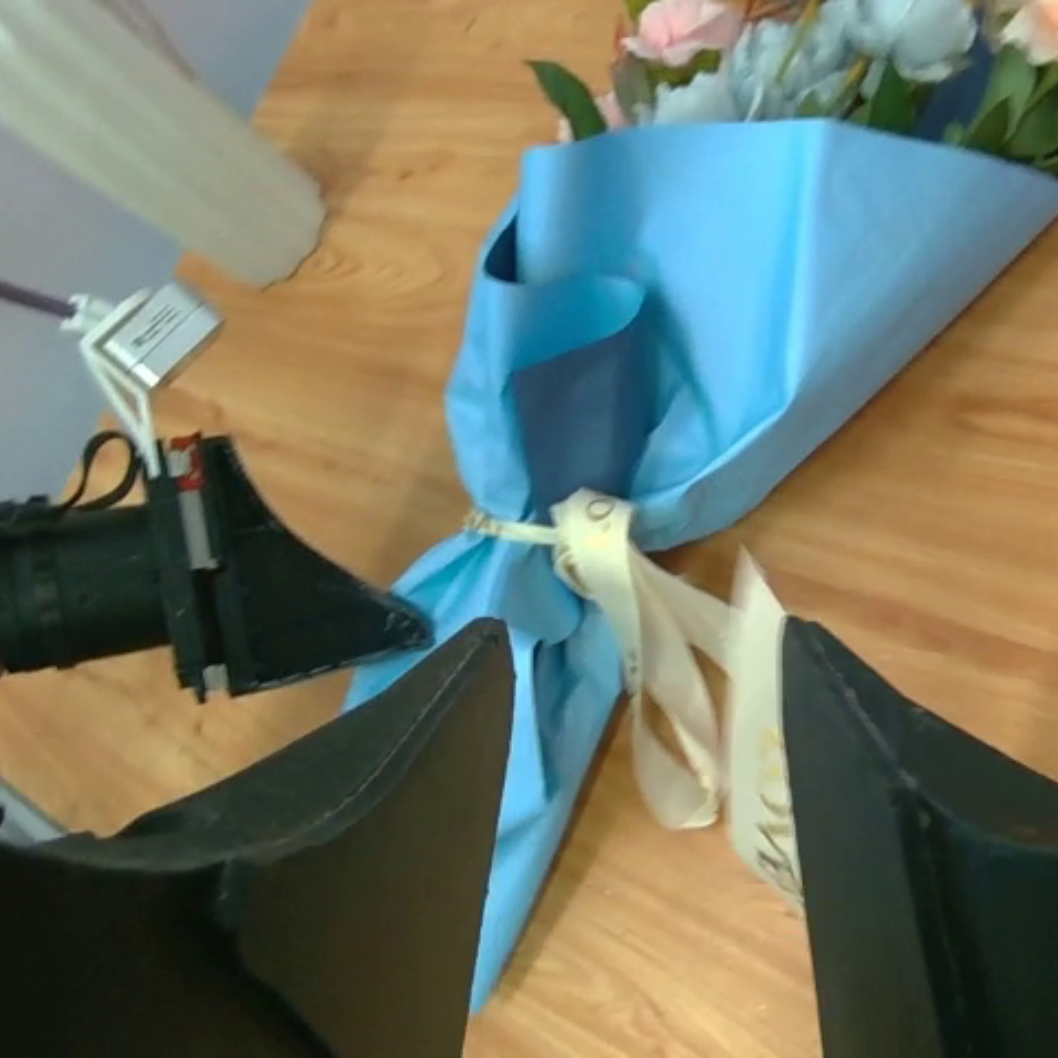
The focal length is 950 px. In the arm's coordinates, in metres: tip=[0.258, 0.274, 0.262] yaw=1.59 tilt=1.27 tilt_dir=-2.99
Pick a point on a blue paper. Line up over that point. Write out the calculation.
Blue paper: at (730, 265)
Going straight down, the gripper lands at: (905, 783)
Gap right in the picture ≈ -0.030 m
Gap up in the picture ≈ 0.185 m
Picture right, in the arm's axes = (cos(yaw), sin(yaw)) = (cos(1.59), sin(1.59)) = (-0.019, 1.000)
Picture up, in the arm's axes = (-sin(yaw), cos(yaw)) = (-1.000, -0.019)
Move = gap right × picture right + gap up × picture up = -0.030 × (-0.019, 1.000) + 0.185 × (-1.000, -0.019) = (-0.184, -0.034) m
Target = tip + move = (0.258, 0.274) + (-0.184, -0.034) = (0.074, 0.240) m
Distance to move = √((-0.184)² + (-0.034)²) = 0.187 m
Lined up already (within 0.02 m)? 0.187 ≥ 0.02, so no
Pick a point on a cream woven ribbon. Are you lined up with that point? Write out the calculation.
Cream woven ribbon: at (717, 761)
Going straight down, the gripper lands at: (905, 783)
Gap right in the picture ≈ -0.071 m
Gap up in the picture ≈ 0.010 m
Picture right, in the arm's axes = (cos(yaw), sin(yaw)) = (cos(1.59), sin(1.59)) = (-0.019, 1.000)
Picture up, in the arm's axes = (-sin(yaw), cos(yaw)) = (-1.000, -0.019)
Move = gap right × picture right + gap up × picture up = -0.071 × (-0.019, 1.000) + 0.010 × (-1.000, -0.019) = (-0.009, -0.071) m
Target = tip + move = (0.258, 0.274) + (-0.009, -0.071) = (0.249, 0.203) m
Distance to move = √((-0.009)² + (-0.071)²) = 0.072 m
Lined up (within 0.02 m)? 0.072 ≥ 0.02, so no
